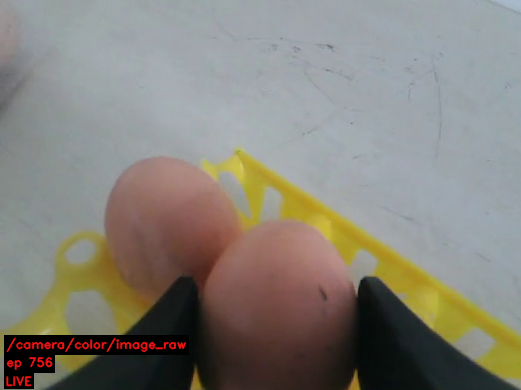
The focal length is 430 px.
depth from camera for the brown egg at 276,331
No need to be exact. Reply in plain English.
I'd say 9 centimeters.
